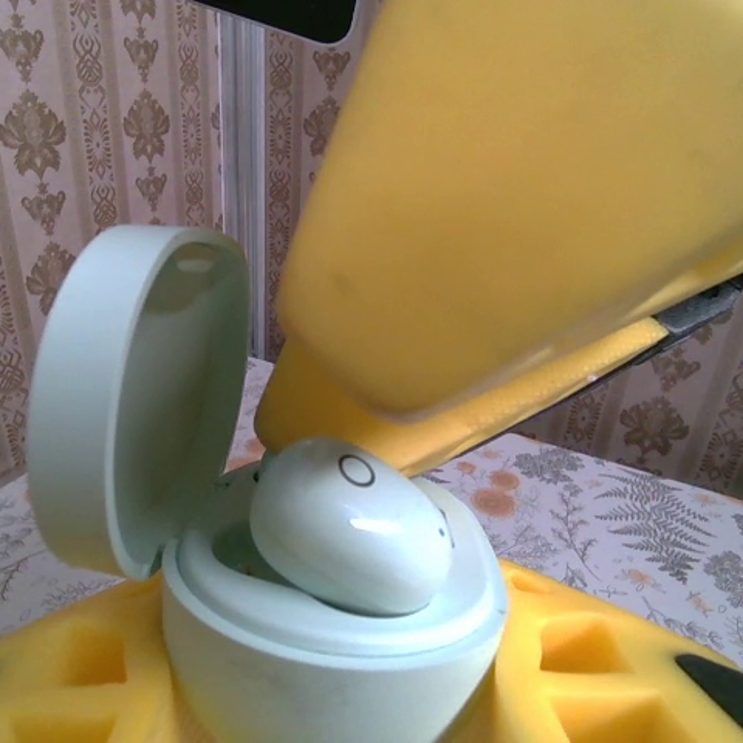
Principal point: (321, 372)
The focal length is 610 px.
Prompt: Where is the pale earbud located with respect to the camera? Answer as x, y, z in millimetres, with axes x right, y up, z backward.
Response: [2, -14, -55]

